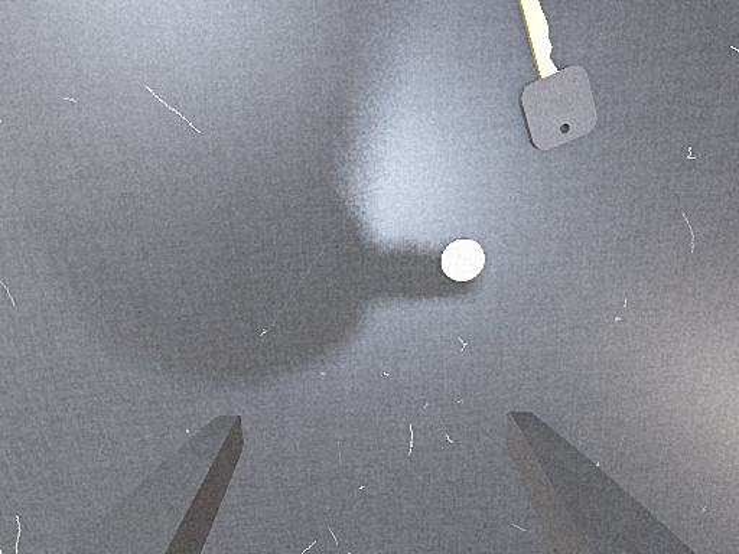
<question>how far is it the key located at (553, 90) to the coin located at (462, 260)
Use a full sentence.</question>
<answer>From the key located at (553, 90) to the coin located at (462, 260) it is 0.08 m.</answer>
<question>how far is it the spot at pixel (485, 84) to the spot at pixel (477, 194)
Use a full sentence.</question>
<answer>From the spot at pixel (485, 84) to the spot at pixel (477, 194) it is 0.04 m.</answer>
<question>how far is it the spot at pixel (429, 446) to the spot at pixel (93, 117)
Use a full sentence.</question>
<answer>From the spot at pixel (429, 446) to the spot at pixel (93, 117) it is 0.22 m.</answer>
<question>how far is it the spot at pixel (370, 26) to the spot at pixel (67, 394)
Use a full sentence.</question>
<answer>From the spot at pixel (370, 26) to the spot at pixel (67, 394) it is 0.22 m.</answer>
